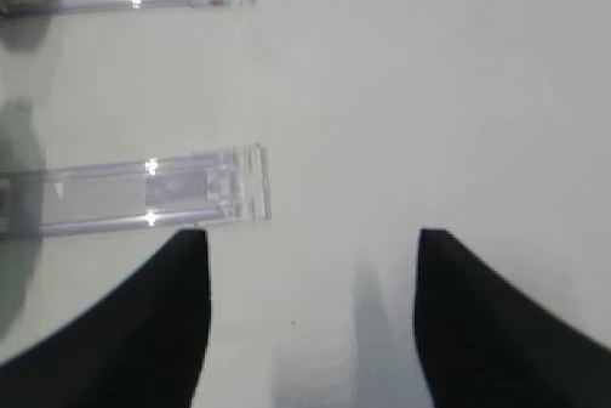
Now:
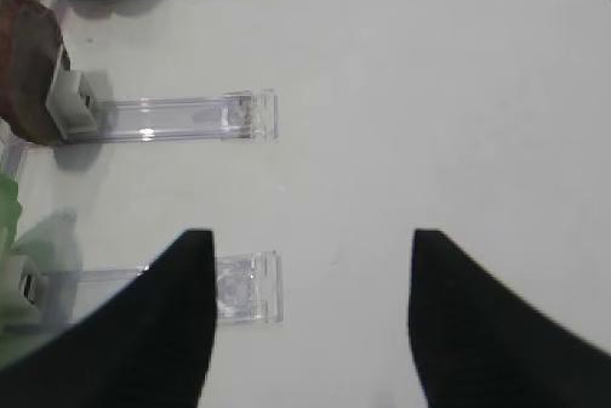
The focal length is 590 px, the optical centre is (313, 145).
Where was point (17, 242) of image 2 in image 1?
out of view
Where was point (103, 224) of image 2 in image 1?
[63, 115]
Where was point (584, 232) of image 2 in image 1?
[606, 107]
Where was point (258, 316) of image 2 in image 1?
[244, 215]
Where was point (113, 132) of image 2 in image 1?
[62, 2]
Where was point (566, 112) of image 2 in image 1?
out of view
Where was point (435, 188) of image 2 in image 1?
[440, 61]
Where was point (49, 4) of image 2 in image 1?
out of view
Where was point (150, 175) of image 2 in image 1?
[111, 54]
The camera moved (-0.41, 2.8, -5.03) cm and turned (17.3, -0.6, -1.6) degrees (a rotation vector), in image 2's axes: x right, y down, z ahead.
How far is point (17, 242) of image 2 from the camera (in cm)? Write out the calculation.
Match in image 1: out of view, so can't triangulate
Depth by eye ≈ 34.9 cm
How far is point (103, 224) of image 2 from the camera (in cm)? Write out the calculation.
Match in image 1: (63, 115)
Lens distortion: small
With the camera's turn undone = (63, 115) rotated by (-17.3, 0.6, 1.6) degrees = (62, 289)
Disparity in y = 289 - 224 = 65 px
Pixels from centre = 289 - 145 = 144 px
Depth = (focal length * move down - pixels from centre * move ahead) / disparity = (590 * 2.8 - 144 * (-5.03)) / 65 = (1652 - (-724.32)) / 65 = 2376.32 / 65 = 36.6 cm
